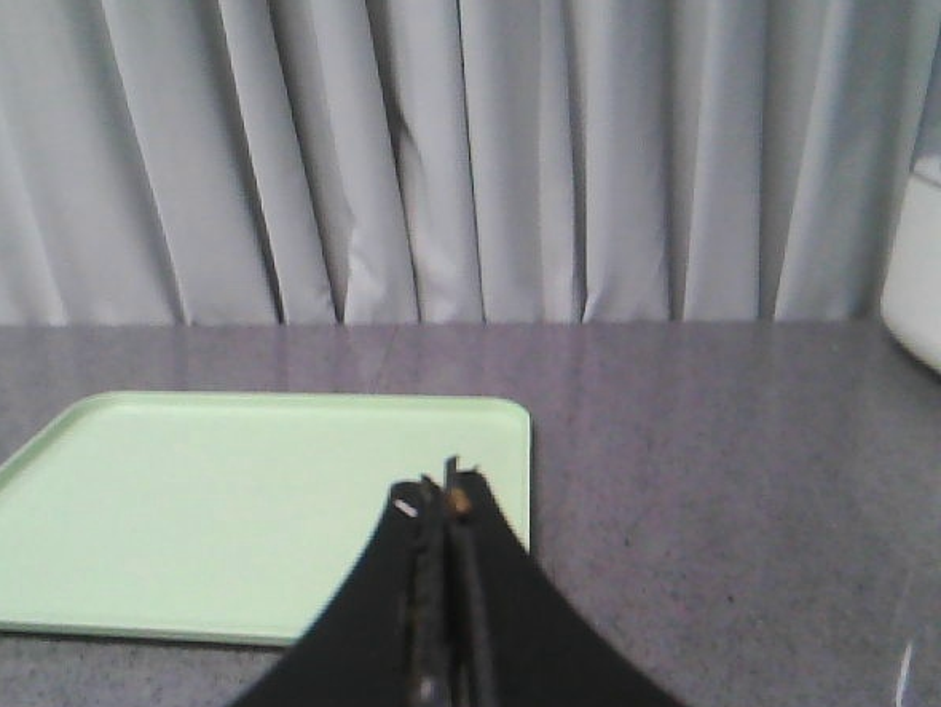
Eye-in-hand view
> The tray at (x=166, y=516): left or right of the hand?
left
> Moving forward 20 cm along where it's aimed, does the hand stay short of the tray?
yes
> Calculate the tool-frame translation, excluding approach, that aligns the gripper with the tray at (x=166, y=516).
17.5 cm to the left / 22.9 cm down
